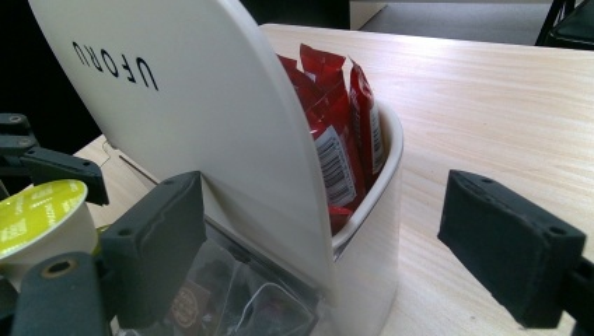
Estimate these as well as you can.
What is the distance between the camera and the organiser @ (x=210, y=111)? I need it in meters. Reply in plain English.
The z-distance from the camera to the organiser @ (x=210, y=111) is 0.079 meters.
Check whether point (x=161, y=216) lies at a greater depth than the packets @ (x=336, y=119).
No
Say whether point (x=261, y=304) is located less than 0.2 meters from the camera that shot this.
Yes
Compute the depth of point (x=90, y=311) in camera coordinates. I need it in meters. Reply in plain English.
Looking through the camera, point (x=90, y=311) is about 0.043 meters away.
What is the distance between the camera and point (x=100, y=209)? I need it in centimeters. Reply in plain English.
Seen from the camera, point (x=100, y=209) lies at a depth of 33.7 centimeters.
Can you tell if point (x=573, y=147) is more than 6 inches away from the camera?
Yes
